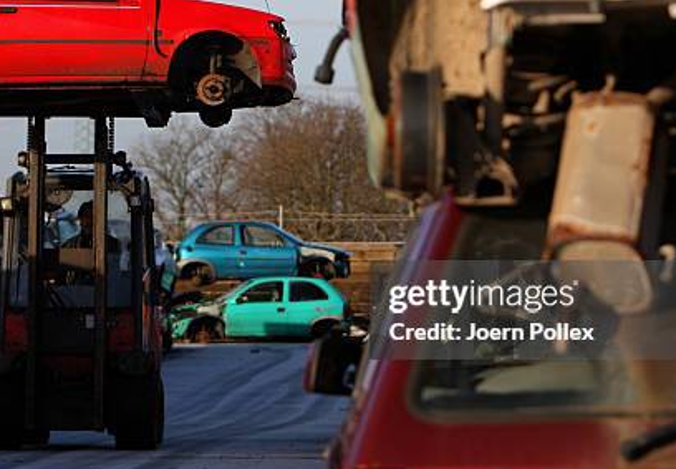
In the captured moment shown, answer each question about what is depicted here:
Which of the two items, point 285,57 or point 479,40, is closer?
point 479,40

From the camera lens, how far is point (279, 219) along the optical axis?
69481 millimetres

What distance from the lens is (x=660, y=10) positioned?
19.2 feet

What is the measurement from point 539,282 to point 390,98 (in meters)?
0.63

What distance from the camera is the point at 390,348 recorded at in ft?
18.8

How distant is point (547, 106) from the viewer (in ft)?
20.7

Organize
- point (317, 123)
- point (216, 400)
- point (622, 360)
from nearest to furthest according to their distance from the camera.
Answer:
point (622, 360), point (216, 400), point (317, 123)

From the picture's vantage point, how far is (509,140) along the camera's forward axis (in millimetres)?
6182

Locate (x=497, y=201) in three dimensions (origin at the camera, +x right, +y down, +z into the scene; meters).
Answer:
(0.41, -0.08, 5.91)

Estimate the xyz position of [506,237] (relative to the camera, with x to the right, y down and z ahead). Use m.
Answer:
(0.44, 0.01, 6.02)

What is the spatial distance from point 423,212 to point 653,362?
878 millimetres

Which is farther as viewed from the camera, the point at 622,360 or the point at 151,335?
the point at 151,335

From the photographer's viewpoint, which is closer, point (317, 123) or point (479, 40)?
point (479, 40)

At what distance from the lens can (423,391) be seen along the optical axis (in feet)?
18.1

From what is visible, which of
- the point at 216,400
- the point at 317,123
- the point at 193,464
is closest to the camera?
the point at 193,464

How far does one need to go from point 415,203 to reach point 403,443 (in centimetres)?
190

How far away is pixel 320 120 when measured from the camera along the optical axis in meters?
73.6

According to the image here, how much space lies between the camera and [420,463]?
207 inches

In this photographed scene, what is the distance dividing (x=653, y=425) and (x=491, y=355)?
697 millimetres

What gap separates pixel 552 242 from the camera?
5.54 metres

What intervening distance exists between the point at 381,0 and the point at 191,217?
2860 inches

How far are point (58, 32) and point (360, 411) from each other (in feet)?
42.8

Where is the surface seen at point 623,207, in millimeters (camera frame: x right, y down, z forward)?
(681, -63, 5523)
